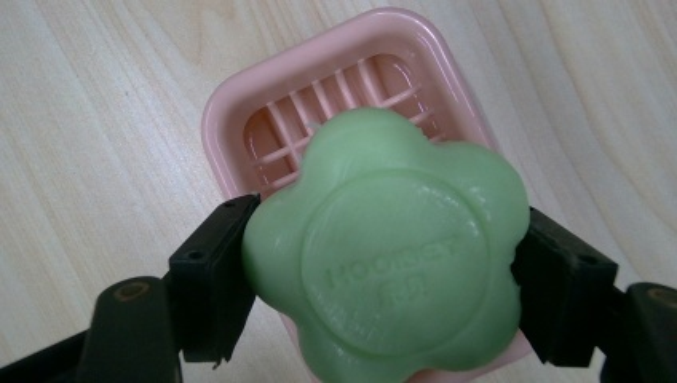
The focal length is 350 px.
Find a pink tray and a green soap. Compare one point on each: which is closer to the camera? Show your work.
Pink tray: at (377, 63), depth ~ 11.9 cm
Green soap: at (379, 244), depth ~ 6.8 cm
Compare the depths: 6.8 < 11.9
Answer: green soap
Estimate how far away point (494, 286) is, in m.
0.074
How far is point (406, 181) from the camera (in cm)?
6.7
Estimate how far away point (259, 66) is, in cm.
10.9
